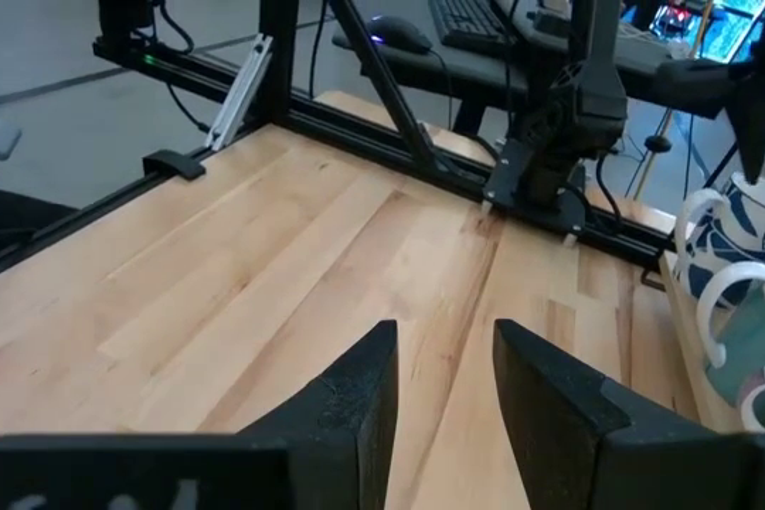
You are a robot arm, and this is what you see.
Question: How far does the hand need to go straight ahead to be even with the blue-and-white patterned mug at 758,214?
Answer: about 263 mm

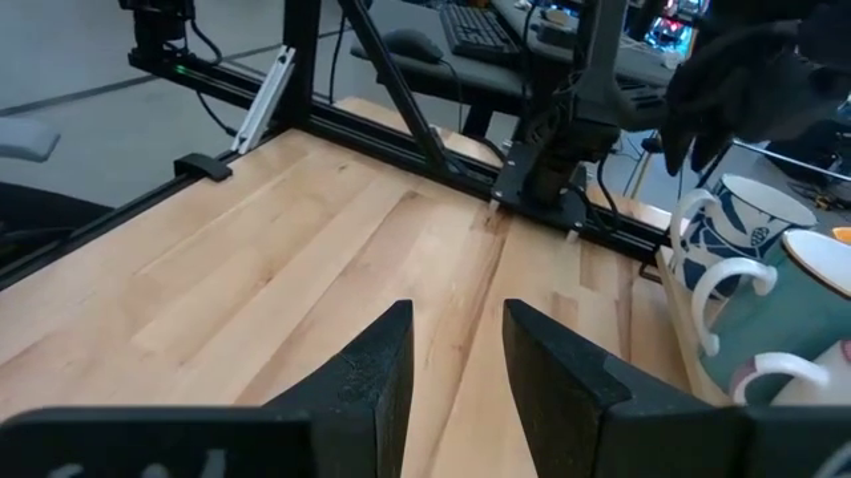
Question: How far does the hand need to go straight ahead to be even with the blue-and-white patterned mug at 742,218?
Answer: about 265 mm

